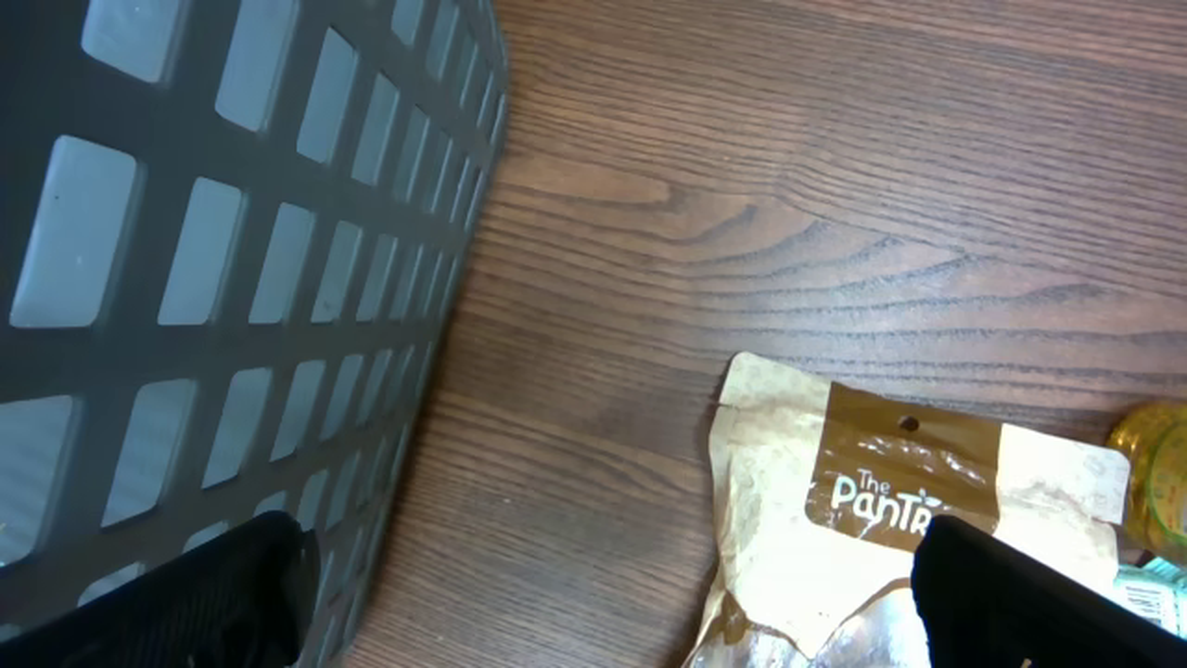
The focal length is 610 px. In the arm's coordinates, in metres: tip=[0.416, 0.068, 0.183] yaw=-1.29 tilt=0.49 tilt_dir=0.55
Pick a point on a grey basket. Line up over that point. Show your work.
Grey basket: pixel (253, 140)
Going straight down, the gripper lands at: (649, 416)
Offset right in the image ≈ -0.066 m
Offset up in the image ≈ 0.070 m
Image right, in the arm's axes = (cos(yaw), sin(yaw)) = (cos(-1.29), sin(-1.29)) = (0.277, -0.961)
Image up, in the arm's axes = (-sin(yaw), cos(yaw)) = (0.961, 0.277)
Move = offset right × image right + offset up × image up = -0.066 × (0.277, -0.961) + 0.070 × (0.961, 0.277) = (0.049, 0.083) m
Goal = tip + move = (0.416, 0.068) + (0.049, 0.083) = (0.465, 0.151) m
Length of the move = √(0.049² + 0.083²) = 0.096 m
Lined up before moving (within 0.02 m)? 0.096 ≥ 0.02, so no
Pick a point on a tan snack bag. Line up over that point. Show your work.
Tan snack bag: pixel (842, 462)
Going straight down, the gripper lands at: (649, 416)
Offset right in the image ≈ 0.078 m
Offset up in the image ≈ -0.013 m
Image right, in the arm's axes = (cos(yaw), sin(yaw)) = (cos(-1.29), sin(-1.29)) = (0.277, -0.961)
Image up, in the arm's axes = (-sin(yaw), cos(yaw)) = (0.961, 0.277)
Move = offset right × image right + offset up × image up = 0.078 × (0.277, -0.961) + (-0.013) × (0.961, 0.277) = (0.009, -0.079) m
Goal = tip + move = (0.416, 0.068) + (0.009, -0.079) = (0.425, -0.011) m
Length of the move = √(0.009² + (-0.079)²) = 0.080 m
Lined up before moving (within 0.02 m)? 0.080 ≥ 0.02, so no
